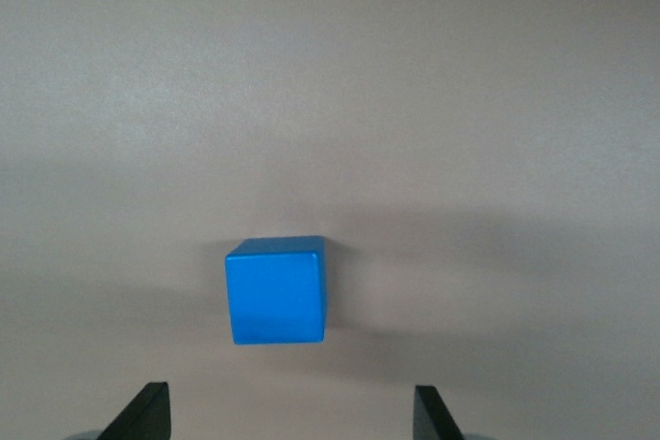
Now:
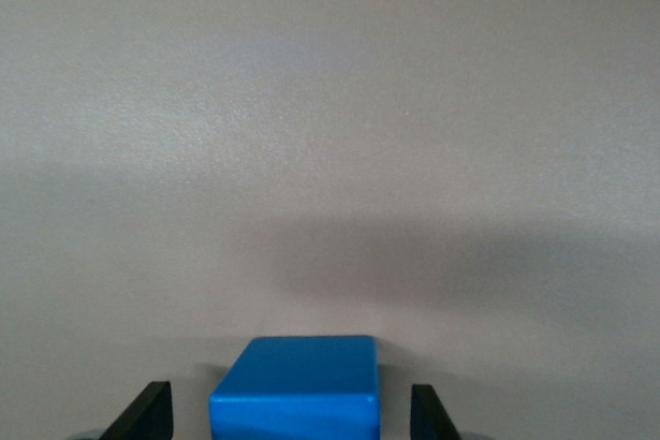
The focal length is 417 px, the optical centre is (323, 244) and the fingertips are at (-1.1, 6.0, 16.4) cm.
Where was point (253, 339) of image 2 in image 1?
[244, 239]
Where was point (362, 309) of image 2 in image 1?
[317, 222]
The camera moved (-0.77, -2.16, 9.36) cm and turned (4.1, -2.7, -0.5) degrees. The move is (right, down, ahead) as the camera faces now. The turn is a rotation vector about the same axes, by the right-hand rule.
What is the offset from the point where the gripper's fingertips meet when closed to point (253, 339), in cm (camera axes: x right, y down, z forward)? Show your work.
Same point in image 1: (244, 239)
Lens distortion: small
Without the rotation = (244, 239) rotated by (-4.1, 2.7, 0.5) degrees = (264, 268)
Shift in y = 268 - 339 = -71 px
Pixels from centre = 268 - 244 = 24 px
Depth = (focal length * move down - pixels from centre * move ahead) / shift = (417 * (-2.16) - 24 * 9.36) / (-71) = (-900.72 - 224.64) / (-71) = -1125.36 / (-71) = 15.9 cm
Right of the camera = (x - centre x) * depth / focal length = (253 - 323) * 15.9 / 417 = -2.7 cm
Down from the camera = (y - centre y) * depth / focal length = (339 - 244) * 15.9 / 417 = 3.6 cm
From the fingertips = (right, down, depth) - fingertips = (-2.7, 3.6, 15.9) - (-1.1, 6.0, 16.4) = (-1.6, -2.4, -0.5) cm
Between the fingers? no
